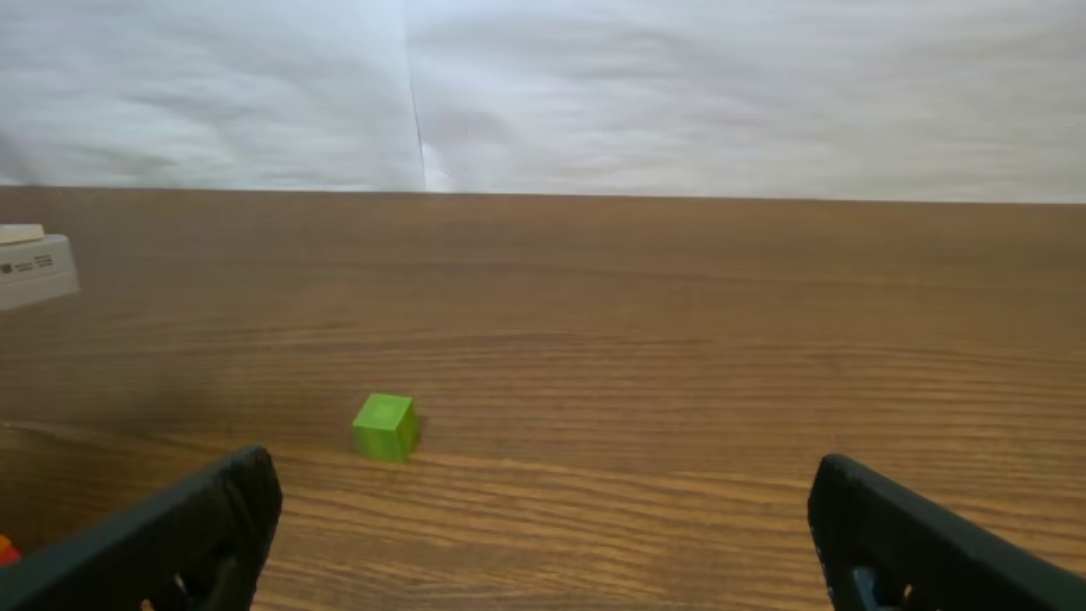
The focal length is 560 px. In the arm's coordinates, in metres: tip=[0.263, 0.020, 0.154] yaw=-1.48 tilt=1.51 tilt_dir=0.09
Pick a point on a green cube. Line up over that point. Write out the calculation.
Green cube: at (386, 426)
Going straight down, the gripper lands: below the image
Offset right in the image ≈ -0.096 m
Offset up in the image ≈ 0.161 m
Image right, in the arm's axes = (cos(yaw), sin(yaw)) = (cos(-1.48), sin(-1.48)) = (0.091, -0.996)
Image up, in the arm's axes = (-sin(yaw), cos(yaw)) = (0.996, 0.091)
Move = offset right × image right + offset up × image up = -0.096 × (0.091, -0.996) + 0.161 × (0.996, 0.091) = (0.152, 0.110) m
Goal = tip + move = (0.263, 0.020) + (0.152, 0.110) = (0.415, 0.130) m
Length of the move = √(0.152² + 0.110²) = 0.188 m
Already lined up (within 0.02 m)? 0.188 ≥ 0.02, so no
